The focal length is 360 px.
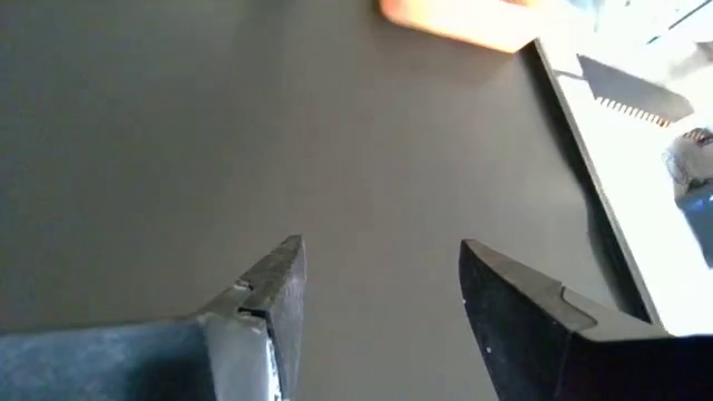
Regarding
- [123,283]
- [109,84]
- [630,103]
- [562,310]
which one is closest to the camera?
[562,310]

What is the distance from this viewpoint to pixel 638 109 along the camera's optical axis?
106.75 inches

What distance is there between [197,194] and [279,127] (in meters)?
0.10

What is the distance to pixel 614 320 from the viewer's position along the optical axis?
6.1cm

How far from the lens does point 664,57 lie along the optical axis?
3280 mm

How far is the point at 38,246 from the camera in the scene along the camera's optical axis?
0.711ft

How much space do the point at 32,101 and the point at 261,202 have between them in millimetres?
173

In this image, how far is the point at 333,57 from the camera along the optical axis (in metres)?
0.39

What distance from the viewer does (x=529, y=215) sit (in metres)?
0.41

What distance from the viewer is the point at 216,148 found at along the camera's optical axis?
0.29 metres

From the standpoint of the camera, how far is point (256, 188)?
0.29 m

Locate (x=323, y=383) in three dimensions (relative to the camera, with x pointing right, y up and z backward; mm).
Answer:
(-23, -126, -249)

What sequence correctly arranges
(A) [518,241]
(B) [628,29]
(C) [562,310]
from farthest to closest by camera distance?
(B) [628,29] > (A) [518,241] > (C) [562,310]

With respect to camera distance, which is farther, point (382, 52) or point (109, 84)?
point (382, 52)

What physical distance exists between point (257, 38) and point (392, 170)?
0.19m

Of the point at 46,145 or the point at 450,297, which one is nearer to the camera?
the point at 46,145

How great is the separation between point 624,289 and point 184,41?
54.2 centimetres

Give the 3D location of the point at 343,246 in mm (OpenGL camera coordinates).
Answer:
(-10, -38, -298)

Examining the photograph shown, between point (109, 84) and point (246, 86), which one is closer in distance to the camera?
point (109, 84)

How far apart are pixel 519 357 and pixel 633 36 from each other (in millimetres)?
4167

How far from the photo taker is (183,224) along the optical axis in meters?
0.26

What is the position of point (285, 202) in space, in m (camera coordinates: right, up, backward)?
(-0.057, -0.001, -0.294)

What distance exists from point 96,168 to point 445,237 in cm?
28.8
